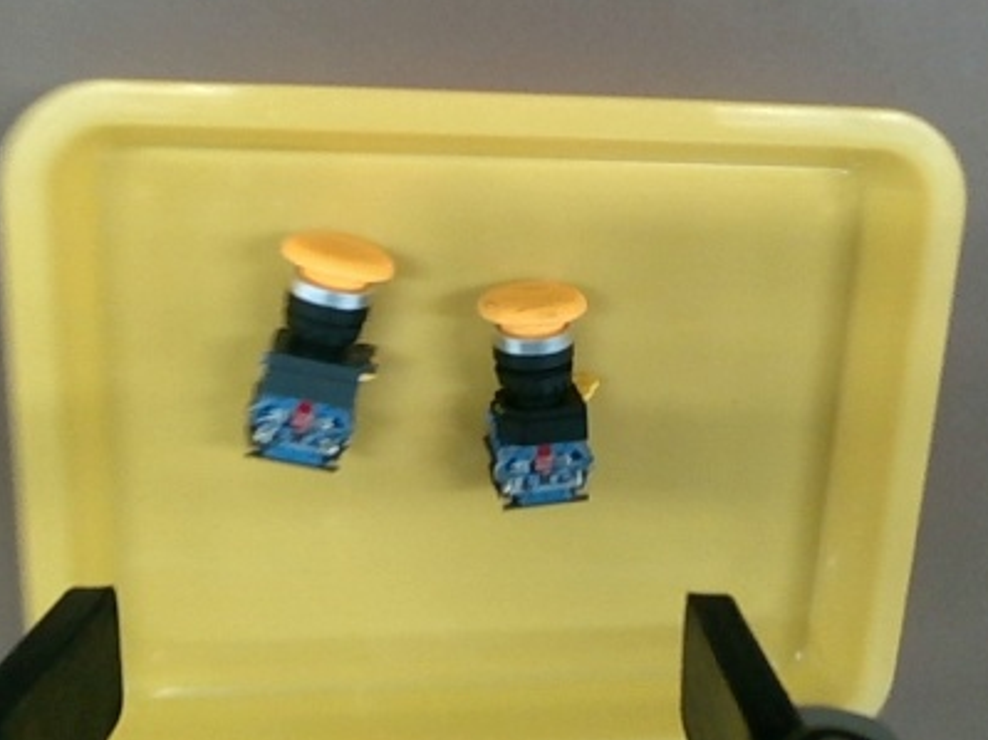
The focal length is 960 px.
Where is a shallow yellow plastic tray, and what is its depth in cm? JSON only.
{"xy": [362, 624], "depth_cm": 38.5}
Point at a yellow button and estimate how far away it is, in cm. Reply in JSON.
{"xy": [340, 263], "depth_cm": 32.4}
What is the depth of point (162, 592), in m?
0.371
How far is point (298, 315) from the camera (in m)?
0.329
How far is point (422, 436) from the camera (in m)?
0.372
